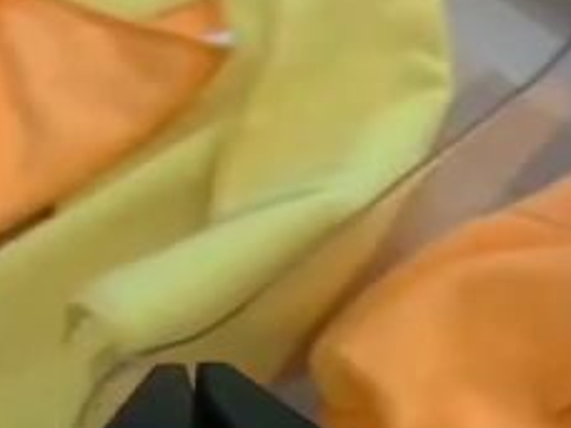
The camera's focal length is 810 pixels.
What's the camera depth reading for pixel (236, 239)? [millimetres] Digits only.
240
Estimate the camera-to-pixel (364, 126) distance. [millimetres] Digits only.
333
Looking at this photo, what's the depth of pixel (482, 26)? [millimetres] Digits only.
387
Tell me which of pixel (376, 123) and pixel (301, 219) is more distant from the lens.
pixel (376, 123)
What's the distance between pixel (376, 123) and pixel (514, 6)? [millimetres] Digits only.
103
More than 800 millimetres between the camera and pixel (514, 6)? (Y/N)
N
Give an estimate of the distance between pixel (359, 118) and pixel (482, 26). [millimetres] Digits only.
84
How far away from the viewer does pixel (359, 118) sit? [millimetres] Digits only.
343
